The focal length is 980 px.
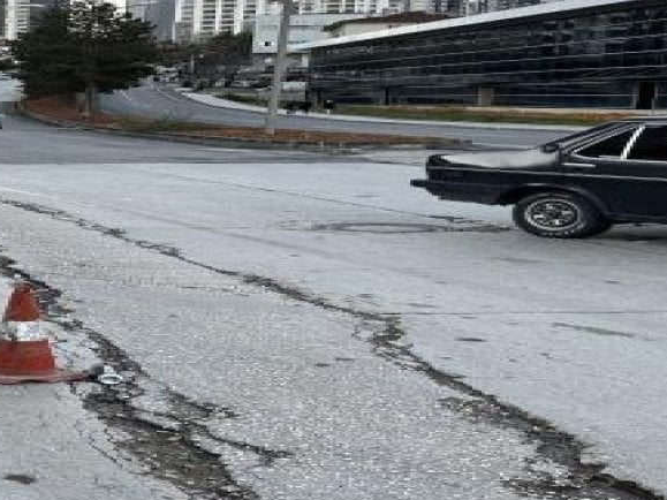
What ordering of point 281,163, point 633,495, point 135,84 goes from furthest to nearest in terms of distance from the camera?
point 135,84, point 281,163, point 633,495

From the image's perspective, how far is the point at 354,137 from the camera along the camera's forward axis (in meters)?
30.9

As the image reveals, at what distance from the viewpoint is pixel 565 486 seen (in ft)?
11.6

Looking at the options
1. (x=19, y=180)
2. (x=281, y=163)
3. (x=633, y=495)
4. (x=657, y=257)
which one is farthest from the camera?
(x=281, y=163)

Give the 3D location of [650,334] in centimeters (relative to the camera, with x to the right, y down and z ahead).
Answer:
(189, 50, 604)

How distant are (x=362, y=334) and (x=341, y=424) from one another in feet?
5.62

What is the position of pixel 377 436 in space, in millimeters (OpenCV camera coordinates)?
(172, 743, 3976)

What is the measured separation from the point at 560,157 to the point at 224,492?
7.75 meters

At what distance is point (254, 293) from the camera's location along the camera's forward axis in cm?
697

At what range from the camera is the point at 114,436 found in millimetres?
3867

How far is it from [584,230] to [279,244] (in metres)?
3.22

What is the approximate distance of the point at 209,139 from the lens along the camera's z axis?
3177cm

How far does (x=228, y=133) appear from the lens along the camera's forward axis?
108ft

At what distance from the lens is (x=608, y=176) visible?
10.1 metres

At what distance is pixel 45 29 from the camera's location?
6557 centimetres

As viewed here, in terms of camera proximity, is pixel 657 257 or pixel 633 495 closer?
pixel 633 495

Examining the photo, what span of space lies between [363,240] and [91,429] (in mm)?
6376

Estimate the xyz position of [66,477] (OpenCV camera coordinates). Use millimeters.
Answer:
(-936, 796, 3412)

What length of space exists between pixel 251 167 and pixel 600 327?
1542 centimetres

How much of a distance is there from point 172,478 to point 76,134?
38350mm

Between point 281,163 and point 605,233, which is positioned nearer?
point 605,233

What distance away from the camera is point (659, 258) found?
928 cm

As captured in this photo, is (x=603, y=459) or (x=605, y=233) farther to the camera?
(x=605, y=233)
